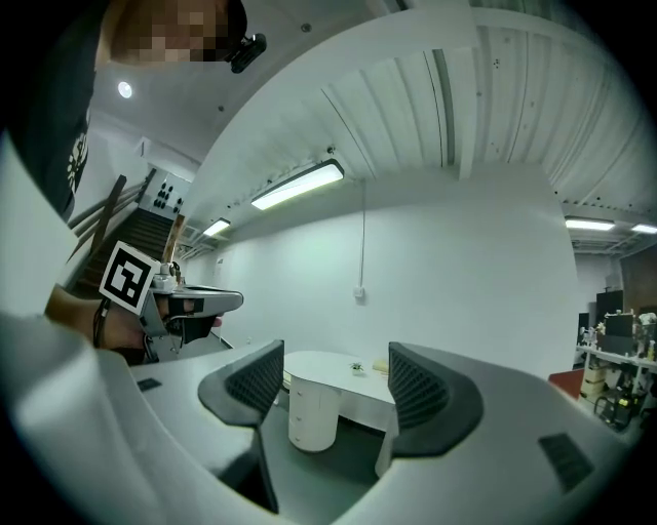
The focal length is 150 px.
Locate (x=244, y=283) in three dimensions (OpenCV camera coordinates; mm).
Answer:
(-1410, 285, 2388)

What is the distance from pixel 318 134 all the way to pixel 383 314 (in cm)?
167.0

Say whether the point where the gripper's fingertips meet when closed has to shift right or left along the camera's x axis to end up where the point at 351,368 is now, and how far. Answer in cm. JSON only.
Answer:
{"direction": "right", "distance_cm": 16.0}

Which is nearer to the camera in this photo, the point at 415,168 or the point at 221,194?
the point at 415,168

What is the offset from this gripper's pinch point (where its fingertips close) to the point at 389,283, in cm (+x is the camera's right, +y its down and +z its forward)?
(49.4, 8.6, 110.2)

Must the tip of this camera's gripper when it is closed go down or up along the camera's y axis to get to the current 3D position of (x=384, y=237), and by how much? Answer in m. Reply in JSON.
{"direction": "up", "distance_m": 0.310}

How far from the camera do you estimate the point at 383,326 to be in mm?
1156

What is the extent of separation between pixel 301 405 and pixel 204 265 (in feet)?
16.416

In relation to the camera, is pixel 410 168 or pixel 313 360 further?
pixel 410 168

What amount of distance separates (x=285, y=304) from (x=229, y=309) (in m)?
1.652

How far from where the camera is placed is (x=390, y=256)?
1249mm

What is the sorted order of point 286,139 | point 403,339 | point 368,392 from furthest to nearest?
point 286,139 > point 403,339 > point 368,392

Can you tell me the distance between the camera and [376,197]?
1.436 meters

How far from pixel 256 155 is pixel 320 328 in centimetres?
194.6

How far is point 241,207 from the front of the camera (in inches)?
91.73

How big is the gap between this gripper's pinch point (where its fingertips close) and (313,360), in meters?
1.165

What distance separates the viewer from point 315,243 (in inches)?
67.94

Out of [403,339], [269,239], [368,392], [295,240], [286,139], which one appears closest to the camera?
[368,392]

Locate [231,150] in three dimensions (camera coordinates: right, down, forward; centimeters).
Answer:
(-104.8, -124.6, 126.3)

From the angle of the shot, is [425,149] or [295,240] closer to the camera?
[425,149]

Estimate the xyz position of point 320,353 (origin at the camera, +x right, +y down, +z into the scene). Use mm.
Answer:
(-75, 742, 1221)

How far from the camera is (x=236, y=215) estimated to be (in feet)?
8.491

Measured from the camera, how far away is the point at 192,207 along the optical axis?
7.327 feet

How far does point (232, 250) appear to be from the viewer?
9.694 ft

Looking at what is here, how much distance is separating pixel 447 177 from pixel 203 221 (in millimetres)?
4161

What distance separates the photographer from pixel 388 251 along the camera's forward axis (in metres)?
1.269

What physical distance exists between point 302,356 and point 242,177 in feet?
7.005
